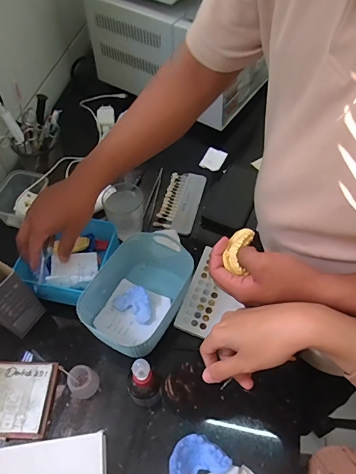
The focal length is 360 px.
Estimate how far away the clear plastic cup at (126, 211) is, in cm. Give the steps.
Opposite edges: (123, 183), (123, 241)
True span ≈ 9.8 cm
Span in the image = 241 − 183 = 58 px
Distance from the camera = focal length × true span / span in the image = 360 × 9.8 / 58 = 60.8 cm
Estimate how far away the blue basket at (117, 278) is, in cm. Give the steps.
Opposite edges: (178, 237), (100, 340)
True span ≈ 19.3 cm
Span in the image = √((178 − 100)² + (340 − 237)²) = 129 px
Distance from the camera = focal length × true span / span in the image = 360 × 19.3 / 129 = 53.9 cm
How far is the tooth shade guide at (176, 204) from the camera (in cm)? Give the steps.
Opposite edges: (199, 175), (179, 235)
True span ≈ 12.3 cm
Span in the image = √((199 − 179)² + (235 − 175)²) = 63 px
Distance from the camera = focal length × true span / span in the image = 360 × 12.3 / 63 = 70.3 cm
